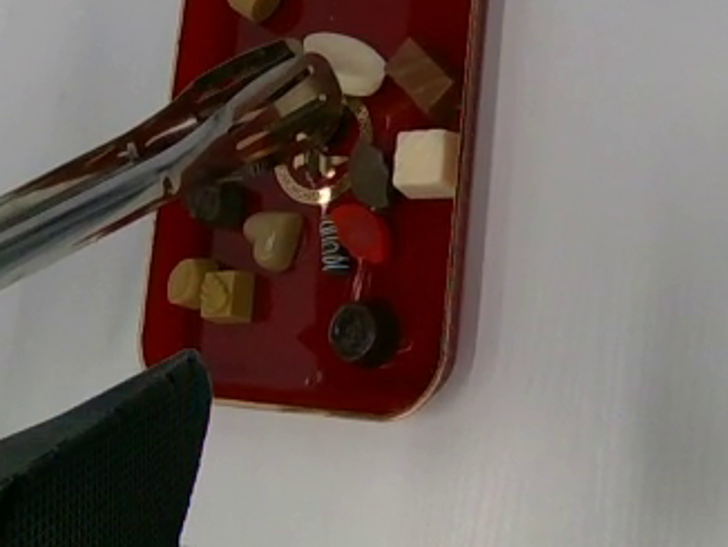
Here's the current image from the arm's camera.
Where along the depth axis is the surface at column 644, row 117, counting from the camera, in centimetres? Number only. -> 32.0
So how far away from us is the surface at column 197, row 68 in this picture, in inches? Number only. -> 17.5
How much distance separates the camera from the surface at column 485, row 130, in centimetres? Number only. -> 35.9
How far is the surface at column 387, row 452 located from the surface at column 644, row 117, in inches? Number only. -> 6.6
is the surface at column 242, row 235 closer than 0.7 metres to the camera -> Yes
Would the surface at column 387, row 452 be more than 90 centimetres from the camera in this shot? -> No
